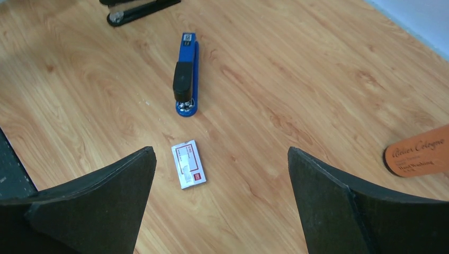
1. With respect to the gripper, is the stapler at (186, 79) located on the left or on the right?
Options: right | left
left
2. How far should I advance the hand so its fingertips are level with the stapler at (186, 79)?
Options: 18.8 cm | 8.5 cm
18.8 cm
